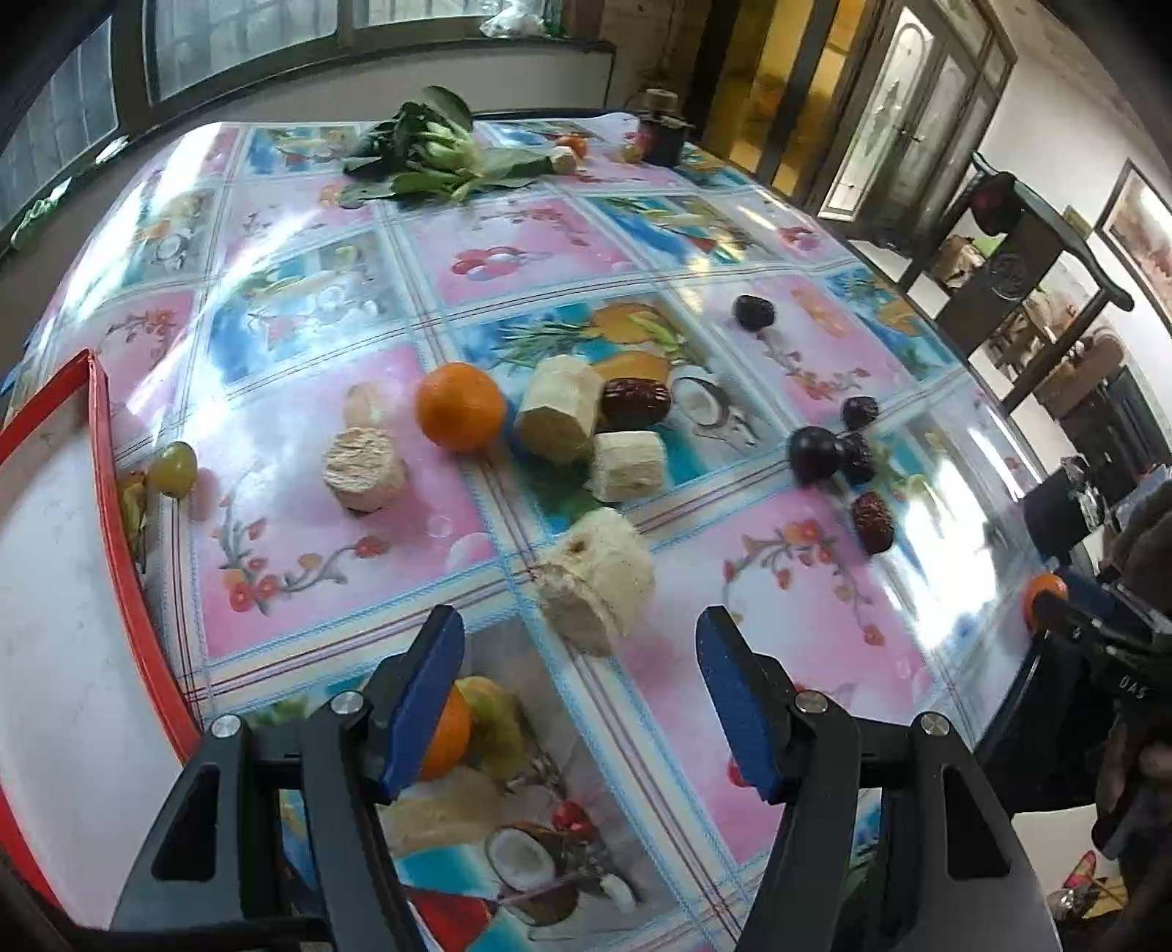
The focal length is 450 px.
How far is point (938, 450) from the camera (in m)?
0.230
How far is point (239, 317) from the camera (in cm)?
20.9
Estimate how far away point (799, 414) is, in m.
0.223
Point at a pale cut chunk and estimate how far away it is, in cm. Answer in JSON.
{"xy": [598, 579], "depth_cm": 12.5}
